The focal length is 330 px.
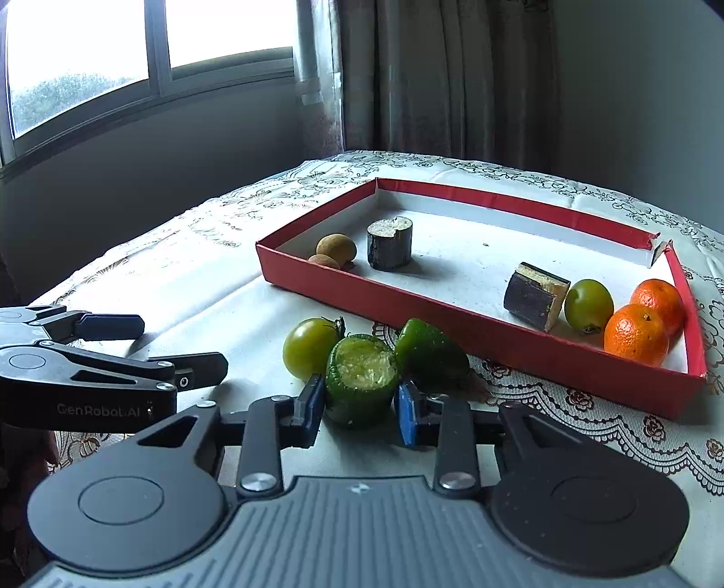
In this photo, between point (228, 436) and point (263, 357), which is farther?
point (263, 357)

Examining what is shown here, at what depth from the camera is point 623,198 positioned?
0.403m

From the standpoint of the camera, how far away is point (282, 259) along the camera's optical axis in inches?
9.17

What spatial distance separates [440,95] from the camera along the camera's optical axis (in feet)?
2.436

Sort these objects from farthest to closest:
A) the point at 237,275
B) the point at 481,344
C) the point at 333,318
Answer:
1. the point at 237,275
2. the point at 333,318
3. the point at 481,344

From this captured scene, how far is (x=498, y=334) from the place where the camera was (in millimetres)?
162

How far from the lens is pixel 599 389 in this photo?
14.2 centimetres

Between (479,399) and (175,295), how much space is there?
0.252 metres

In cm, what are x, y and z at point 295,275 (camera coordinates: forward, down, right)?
(23.6, -1.8, -4.4)

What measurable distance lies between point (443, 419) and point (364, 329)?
0.132m

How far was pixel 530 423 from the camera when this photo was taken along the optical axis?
78mm

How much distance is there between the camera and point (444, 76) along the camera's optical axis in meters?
0.717

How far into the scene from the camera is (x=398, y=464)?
0.443 ft

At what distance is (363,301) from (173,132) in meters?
0.798

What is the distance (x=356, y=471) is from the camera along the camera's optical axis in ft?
0.440

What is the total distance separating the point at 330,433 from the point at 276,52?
0.921 meters

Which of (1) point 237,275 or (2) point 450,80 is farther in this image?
(2) point 450,80

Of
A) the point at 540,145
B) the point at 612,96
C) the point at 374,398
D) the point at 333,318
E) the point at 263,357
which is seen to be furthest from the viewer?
the point at 540,145

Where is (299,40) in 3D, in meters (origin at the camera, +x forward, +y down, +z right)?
(0.647, -0.642, -0.145)

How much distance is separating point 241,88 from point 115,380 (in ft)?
2.834

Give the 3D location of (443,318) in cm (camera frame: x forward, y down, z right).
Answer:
(17.7, 0.9, 4.5)

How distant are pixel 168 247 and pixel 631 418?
0.457 metres

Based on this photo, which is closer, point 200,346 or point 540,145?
point 200,346
